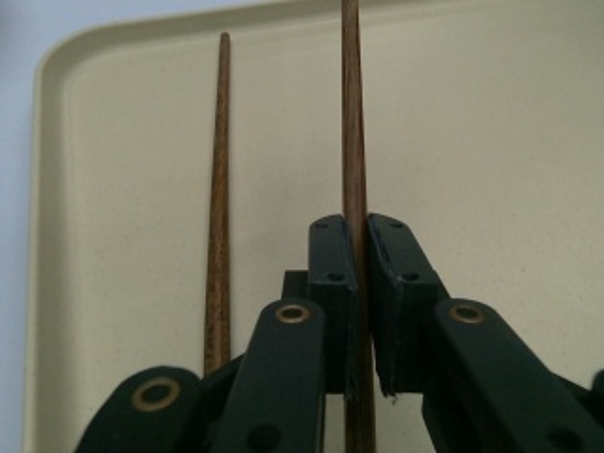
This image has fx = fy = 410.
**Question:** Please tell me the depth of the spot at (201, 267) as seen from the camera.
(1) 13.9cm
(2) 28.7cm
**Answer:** (1) 13.9cm

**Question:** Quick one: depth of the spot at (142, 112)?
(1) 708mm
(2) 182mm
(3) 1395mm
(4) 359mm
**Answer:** (2) 182mm

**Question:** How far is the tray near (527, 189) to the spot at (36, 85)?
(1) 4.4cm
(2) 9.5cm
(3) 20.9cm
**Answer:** (3) 20.9cm

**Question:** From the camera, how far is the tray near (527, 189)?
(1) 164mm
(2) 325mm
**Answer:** (1) 164mm

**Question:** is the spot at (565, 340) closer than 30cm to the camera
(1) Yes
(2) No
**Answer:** (1) Yes

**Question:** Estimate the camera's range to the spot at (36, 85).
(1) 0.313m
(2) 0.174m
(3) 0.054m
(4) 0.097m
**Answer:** (2) 0.174m

